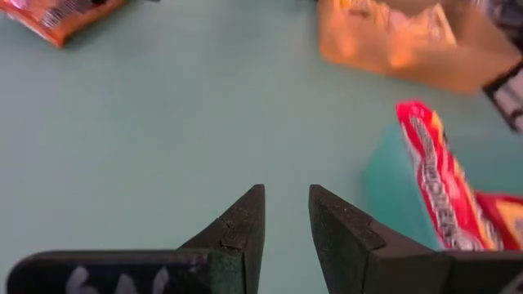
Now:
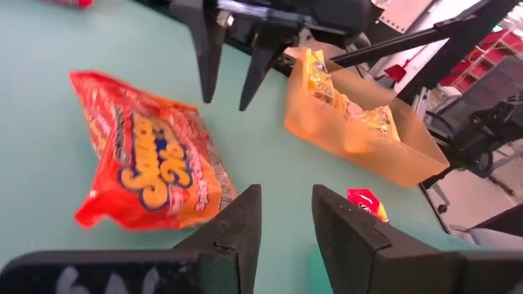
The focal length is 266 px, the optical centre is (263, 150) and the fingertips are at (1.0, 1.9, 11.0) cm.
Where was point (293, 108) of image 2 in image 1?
[327, 33]
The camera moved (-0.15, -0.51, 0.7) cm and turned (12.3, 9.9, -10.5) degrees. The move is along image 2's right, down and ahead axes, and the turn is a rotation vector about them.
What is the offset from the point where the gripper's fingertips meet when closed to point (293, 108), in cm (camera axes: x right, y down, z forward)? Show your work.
Same point in image 1: (327, 33)
Lens distortion: small
With the camera's turn undone = (327, 33) rotated by (-12.3, -9.9, 10.5) degrees = (291, 106)
Parallax in x = 291 - 293 = -2 px, too small to triangulate
Depth by eye ~ 36.5 cm
Right of the camera = (x - centre x) * depth / focal length = (293 - 263) * 36.5 / 266 = 4.1 cm
Down from the camera = (y - centre y) * depth / focal length = (108 - 150) * 36.5 / 266 = -5.8 cm
Offset = (right, down, depth) - fingertips = (4.1, -5.8, 36.5) - (1.0, 1.9, 11.0) = (3.1, -7.7, 25.5) cm
Between the fingers? no
